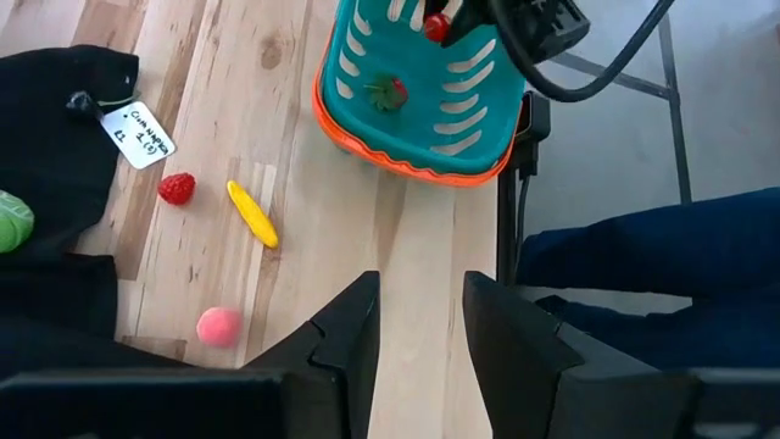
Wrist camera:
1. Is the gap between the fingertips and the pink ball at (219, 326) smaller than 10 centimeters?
No
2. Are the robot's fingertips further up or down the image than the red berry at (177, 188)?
Down
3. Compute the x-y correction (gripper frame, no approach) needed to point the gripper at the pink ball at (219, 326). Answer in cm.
14.0 centimeters left and 11.8 centimeters down
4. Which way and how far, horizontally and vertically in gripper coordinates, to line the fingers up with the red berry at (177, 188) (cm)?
18.0 centimeters left and 2.4 centimeters down
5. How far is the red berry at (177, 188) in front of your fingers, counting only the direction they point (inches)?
7.9 inches
